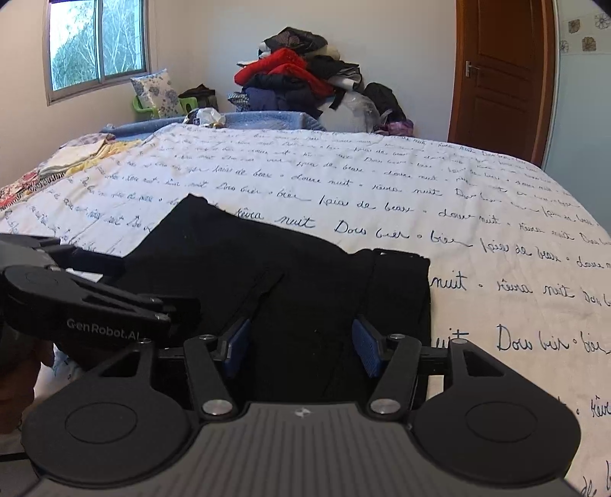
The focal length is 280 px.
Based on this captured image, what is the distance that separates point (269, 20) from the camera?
187.7 cm

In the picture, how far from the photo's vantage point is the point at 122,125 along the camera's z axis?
1.279 metres

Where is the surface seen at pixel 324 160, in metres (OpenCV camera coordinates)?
(0.040, -0.176, 0.495)

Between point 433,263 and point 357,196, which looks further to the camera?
point 357,196

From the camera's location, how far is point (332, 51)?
182.0 centimetres

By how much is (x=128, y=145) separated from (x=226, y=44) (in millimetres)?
1995

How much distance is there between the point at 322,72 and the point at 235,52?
1.122 meters

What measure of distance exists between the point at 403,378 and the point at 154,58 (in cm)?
309.2

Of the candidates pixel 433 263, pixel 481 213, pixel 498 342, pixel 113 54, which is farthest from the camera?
pixel 113 54

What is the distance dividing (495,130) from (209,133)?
7.248ft

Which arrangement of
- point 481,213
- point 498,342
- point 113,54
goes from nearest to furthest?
point 498,342 < point 481,213 < point 113,54

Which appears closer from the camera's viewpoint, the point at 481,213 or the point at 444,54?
the point at 481,213

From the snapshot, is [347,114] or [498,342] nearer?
[498,342]

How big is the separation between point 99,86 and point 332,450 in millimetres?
2742

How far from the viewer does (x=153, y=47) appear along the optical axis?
1903 mm

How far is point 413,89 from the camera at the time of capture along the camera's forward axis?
190.5 centimetres

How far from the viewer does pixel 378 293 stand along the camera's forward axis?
0.173 metres

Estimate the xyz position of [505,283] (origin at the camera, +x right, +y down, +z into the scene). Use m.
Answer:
(0.187, 0.023, 0.215)

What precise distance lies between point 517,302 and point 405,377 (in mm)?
201

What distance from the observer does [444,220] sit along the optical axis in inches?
12.05

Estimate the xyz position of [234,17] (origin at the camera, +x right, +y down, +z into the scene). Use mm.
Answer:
(-642, -2253, 1916)

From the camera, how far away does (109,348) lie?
95 mm

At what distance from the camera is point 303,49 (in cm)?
160.9
